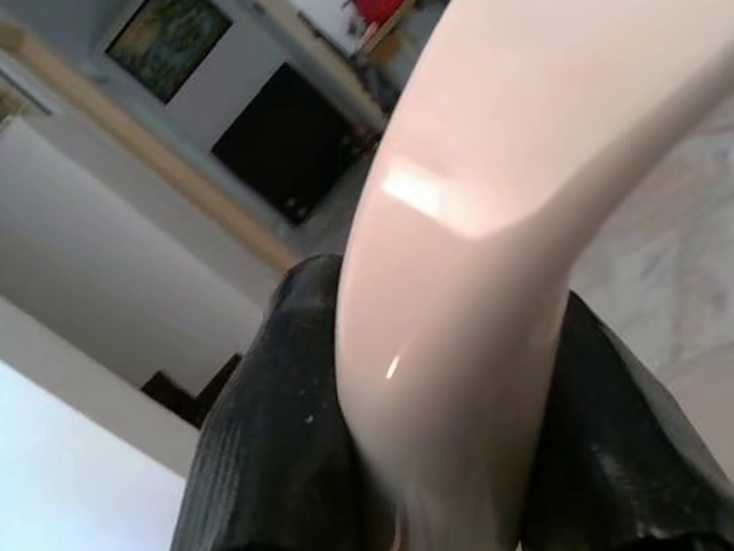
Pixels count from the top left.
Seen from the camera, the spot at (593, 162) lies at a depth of 6.9 centimetres.
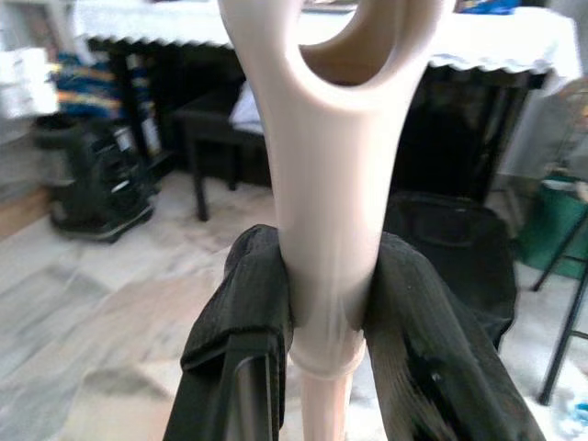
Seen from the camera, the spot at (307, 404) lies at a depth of 12.2 centimetres.
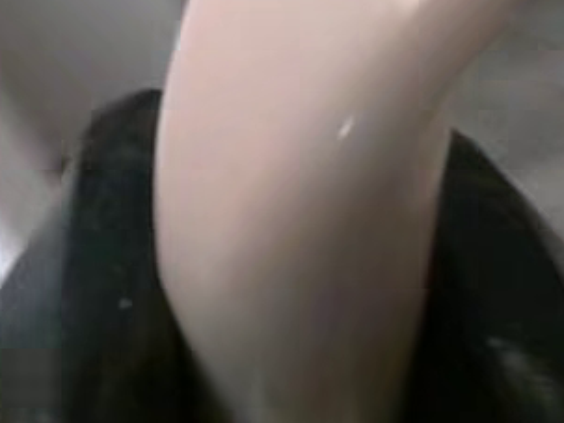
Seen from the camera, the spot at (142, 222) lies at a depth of 6.1 centimetres.
